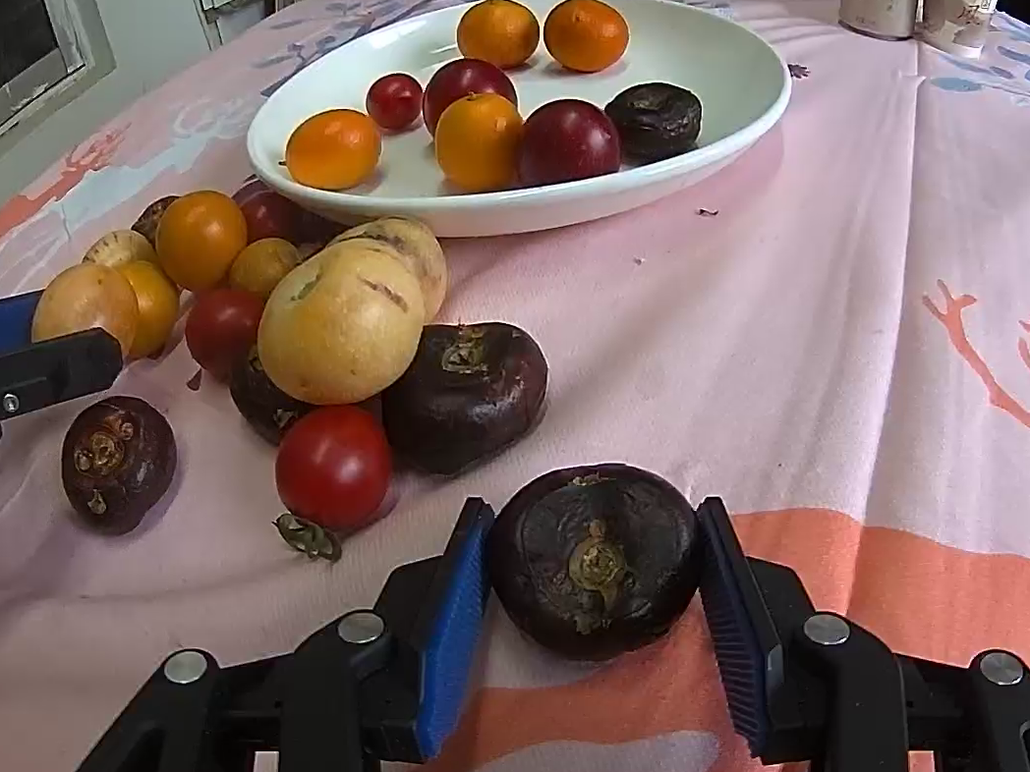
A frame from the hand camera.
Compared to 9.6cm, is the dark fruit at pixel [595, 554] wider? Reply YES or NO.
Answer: NO
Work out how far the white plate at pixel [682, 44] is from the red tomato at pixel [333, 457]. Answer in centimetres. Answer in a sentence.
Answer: As the crow flies, the white plate at pixel [682, 44] to the red tomato at pixel [333, 457] is 29.0cm.
